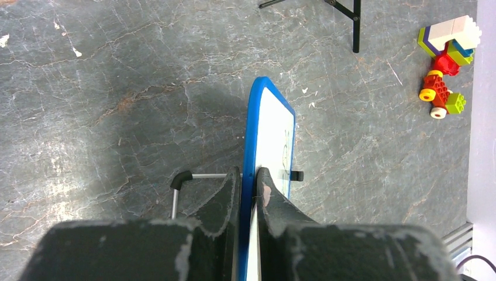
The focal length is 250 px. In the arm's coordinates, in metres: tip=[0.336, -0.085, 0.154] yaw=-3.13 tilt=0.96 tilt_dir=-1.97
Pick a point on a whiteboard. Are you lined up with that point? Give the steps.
Whiteboard: pixel (271, 119)
Where the gripper would land, going straight down: (184, 155)
Error right in the picture ≈ 0.016 m
Error up in the picture ≈ 0.032 m
Picture right, in the arm's axes = (cos(yaw), sin(yaw)) = (cos(-3.13), sin(-3.13)) = (-1.000, -0.012)
Picture up, in the arm's axes = (-sin(yaw), cos(yaw)) = (0.012, -1.000)
Move = error right · picture right + error up · picture up = 0.016 · (-1.000, -0.012) + 0.032 · (0.012, -1.000) = (-0.016, -0.032) m
New position = tip + move = (0.336, -0.085) + (-0.016, -0.032) = (0.320, -0.117) m
Length of the move = √((-0.016)² + (-0.032)²) = 0.036 m
Lined up (within 0.02 m)? 0.036 ≥ 0.02, so no
